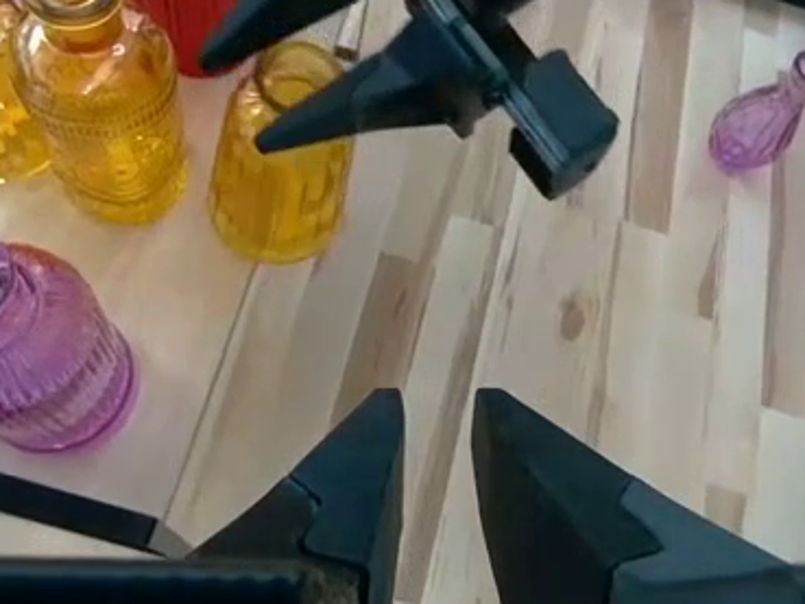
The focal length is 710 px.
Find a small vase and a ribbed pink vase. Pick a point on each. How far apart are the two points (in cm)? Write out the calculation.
Small vase: pixel (758, 118), depth ≈ 56.1 cm
Ribbed pink vase: pixel (16, 345), depth ≈ 22.2 cm
Offset across the image ≈ 44.5 cm
Depth offset = 56.1 - 22.2 = 33.9 cm
Straight-line distance = √(offset across the image² + depth offset²) = √(44.5² + 33.9²) = 55.9 cm
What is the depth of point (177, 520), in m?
0.440
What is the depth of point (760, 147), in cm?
57.3
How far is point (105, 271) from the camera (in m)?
0.339
